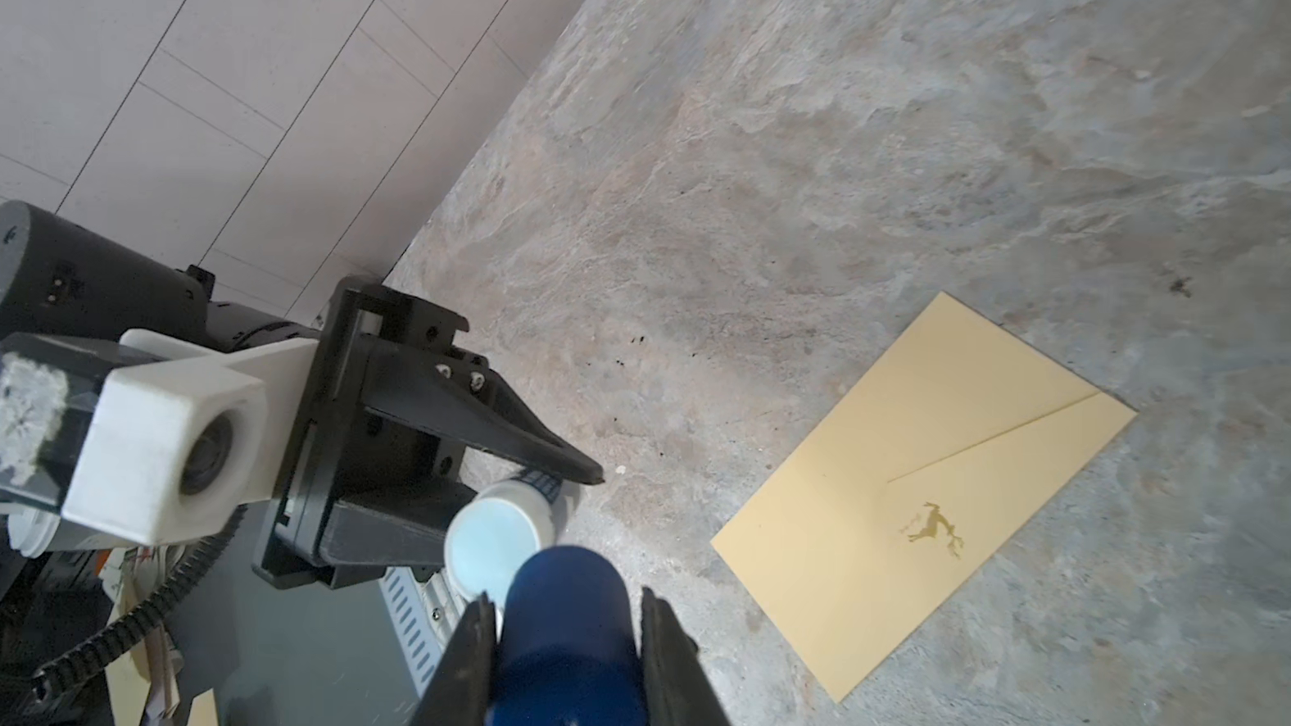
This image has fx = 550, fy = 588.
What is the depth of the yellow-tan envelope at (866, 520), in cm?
31.9
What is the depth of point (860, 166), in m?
0.415
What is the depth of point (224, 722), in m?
0.610
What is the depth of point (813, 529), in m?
0.357
